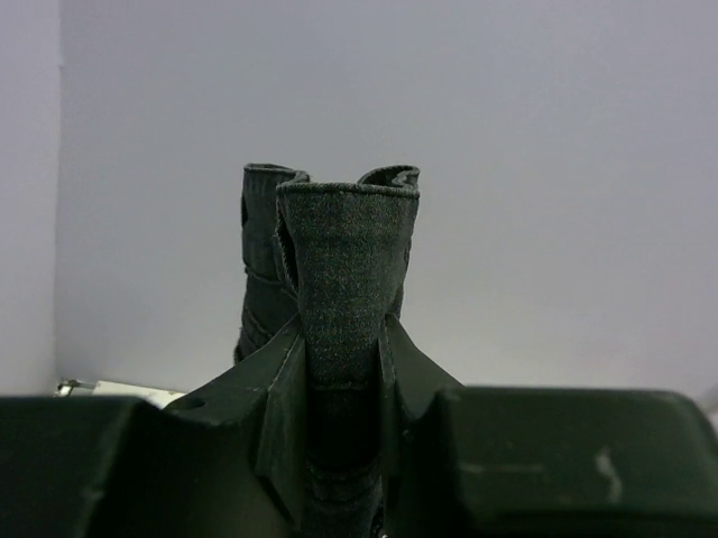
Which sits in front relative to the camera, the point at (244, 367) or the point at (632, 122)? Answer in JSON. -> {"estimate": "point at (244, 367)"}
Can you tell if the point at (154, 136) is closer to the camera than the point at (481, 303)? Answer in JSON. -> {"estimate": true}
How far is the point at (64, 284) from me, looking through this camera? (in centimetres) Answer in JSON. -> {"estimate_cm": 49.9}
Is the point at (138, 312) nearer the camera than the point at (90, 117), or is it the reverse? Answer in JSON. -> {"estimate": "point at (90, 117)"}
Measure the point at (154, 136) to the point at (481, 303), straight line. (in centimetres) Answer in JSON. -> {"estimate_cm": 41.2}
